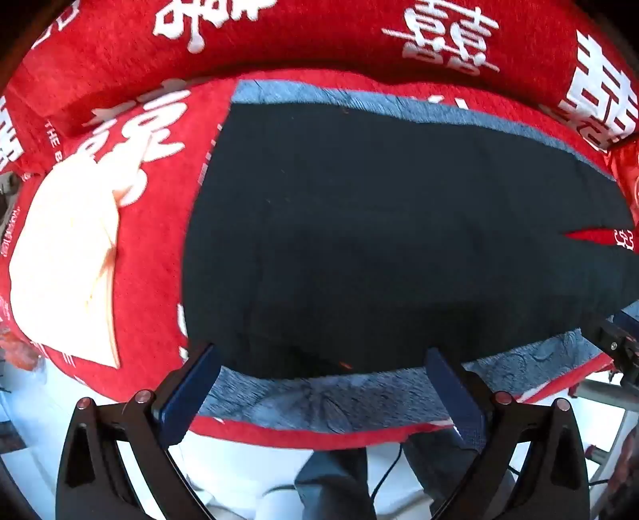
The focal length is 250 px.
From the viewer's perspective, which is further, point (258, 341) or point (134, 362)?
point (134, 362)

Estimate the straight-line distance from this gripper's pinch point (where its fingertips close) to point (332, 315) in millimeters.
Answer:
48

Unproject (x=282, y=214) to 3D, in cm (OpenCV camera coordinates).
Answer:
(-3.2, -4.7, 19.6)

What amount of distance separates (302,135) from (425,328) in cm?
20.7

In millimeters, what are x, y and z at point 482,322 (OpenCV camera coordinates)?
(133, 41, 170)

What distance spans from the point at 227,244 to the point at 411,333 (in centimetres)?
16.1

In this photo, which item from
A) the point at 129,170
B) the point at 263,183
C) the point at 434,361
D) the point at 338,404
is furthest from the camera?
the point at 129,170

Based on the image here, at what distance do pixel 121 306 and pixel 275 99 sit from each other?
297mm

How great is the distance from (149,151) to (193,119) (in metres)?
0.08

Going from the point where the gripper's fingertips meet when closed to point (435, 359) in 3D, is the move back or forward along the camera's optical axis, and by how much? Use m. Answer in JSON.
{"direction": "back", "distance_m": 0.035}

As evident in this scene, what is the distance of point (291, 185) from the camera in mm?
203

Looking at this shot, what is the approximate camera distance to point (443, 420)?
15.9 centimetres

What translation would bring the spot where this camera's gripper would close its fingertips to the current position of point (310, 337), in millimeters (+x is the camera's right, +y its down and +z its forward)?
(-7, 11, 43)

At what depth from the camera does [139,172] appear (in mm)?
248

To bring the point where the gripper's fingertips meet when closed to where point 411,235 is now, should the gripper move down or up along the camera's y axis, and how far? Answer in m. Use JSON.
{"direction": "up", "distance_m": 0.065}

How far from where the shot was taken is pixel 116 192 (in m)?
0.23

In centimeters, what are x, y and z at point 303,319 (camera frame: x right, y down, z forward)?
(-1.3, 3.4, 17.5)

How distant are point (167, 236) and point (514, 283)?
0.34 m

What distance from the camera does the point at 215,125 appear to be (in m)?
0.26

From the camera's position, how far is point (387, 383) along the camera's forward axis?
0.547 ft

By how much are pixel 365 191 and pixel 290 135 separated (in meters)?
0.10

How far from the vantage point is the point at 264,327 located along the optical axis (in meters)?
0.17

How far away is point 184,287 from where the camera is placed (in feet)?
0.60

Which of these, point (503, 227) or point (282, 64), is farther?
point (282, 64)

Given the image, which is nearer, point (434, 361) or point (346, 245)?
point (434, 361)

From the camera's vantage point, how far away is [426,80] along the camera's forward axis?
274 mm

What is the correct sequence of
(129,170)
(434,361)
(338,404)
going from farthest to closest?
(129,170) → (338,404) → (434,361)
